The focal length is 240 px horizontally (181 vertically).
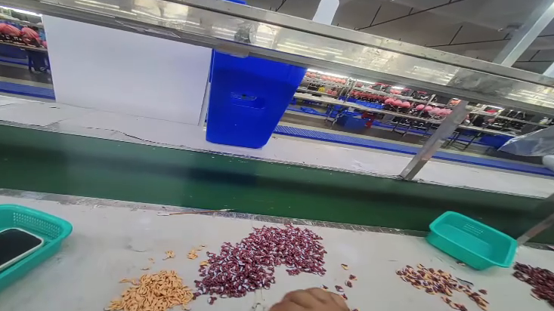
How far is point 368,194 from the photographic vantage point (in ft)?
2.993

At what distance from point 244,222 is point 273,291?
0.182 metres

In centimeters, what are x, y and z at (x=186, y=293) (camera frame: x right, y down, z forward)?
(-13.4, 27.2, 33.0)

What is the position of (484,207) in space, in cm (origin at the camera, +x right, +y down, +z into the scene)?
(80.6, 27.3, 106.9)

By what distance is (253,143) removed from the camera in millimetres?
1063

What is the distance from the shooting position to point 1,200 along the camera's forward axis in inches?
15.28

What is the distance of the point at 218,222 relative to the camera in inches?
19.63

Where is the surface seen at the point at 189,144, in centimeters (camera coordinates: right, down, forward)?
(-34.0, -5.5, 89.8)

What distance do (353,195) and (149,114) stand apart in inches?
41.25

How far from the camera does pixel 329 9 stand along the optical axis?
42.6 centimetres

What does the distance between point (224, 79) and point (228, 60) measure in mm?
81

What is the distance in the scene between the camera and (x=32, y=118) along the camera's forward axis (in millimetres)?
790

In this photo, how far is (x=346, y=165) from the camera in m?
1.148

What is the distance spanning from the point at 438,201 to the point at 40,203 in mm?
1241

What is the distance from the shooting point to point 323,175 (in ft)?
3.069

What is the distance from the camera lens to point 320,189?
859mm
